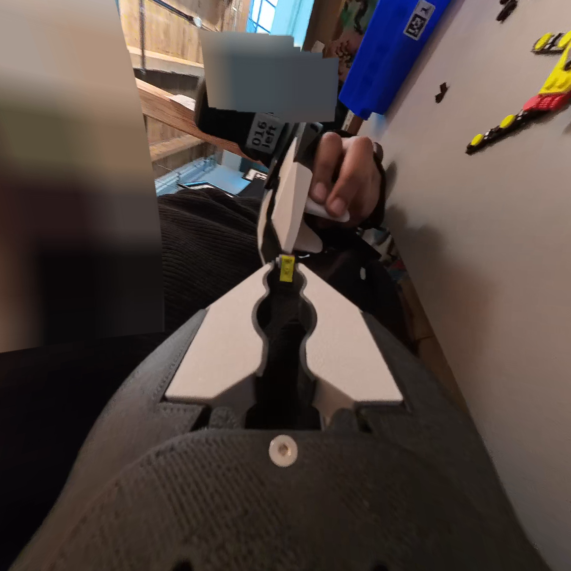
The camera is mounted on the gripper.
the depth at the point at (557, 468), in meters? approximately 0.088 meters
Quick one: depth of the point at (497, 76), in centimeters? approximately 20.0 centimeters
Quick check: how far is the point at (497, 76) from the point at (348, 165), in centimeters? approximately 15.6 centimeters
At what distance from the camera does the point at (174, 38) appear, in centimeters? approximately 361.4 centimeters
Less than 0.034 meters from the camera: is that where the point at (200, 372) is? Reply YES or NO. NO
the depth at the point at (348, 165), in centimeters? approximately 18.0 centimeters
